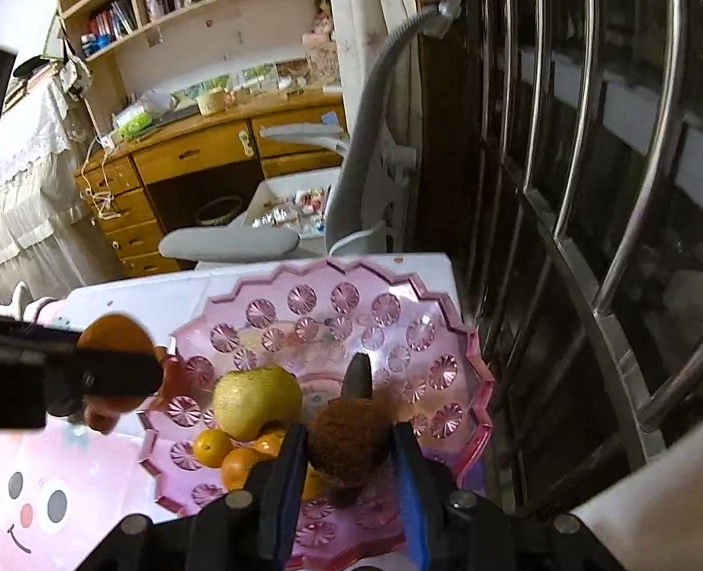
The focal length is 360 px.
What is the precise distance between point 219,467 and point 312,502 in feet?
0.245

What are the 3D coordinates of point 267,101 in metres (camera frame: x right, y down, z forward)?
(-0.279, -0.641, 1.074)

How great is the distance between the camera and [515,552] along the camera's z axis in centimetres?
5.4

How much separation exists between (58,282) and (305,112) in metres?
1.483

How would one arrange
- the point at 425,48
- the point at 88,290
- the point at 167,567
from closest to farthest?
the point at 167,567 → the point at 88,290 → the point at 425,48

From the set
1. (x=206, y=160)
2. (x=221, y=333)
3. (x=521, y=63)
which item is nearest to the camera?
(x=221, y=333)

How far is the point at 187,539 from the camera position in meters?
0.058

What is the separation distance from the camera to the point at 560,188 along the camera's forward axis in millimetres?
365

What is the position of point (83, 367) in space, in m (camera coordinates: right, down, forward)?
(-0.090, 0.024, 0.091)

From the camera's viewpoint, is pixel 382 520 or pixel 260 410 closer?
pixel 382 520

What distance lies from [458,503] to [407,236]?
2.957ft

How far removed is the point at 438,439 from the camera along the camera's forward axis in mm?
234

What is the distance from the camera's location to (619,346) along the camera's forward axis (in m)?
0.243

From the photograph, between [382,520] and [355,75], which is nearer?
[382,520]

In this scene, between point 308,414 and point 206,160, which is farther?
point 206,160

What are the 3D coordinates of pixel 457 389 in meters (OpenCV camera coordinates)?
(0.081, 0.077, 0.251)

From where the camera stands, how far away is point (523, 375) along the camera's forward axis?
0.513m

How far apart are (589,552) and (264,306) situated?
0.332m

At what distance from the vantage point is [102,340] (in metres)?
0.123

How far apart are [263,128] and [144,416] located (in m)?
1.021

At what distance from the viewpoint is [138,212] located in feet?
4.108

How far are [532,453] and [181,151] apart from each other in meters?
1.312

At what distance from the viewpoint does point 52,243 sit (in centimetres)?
120.3
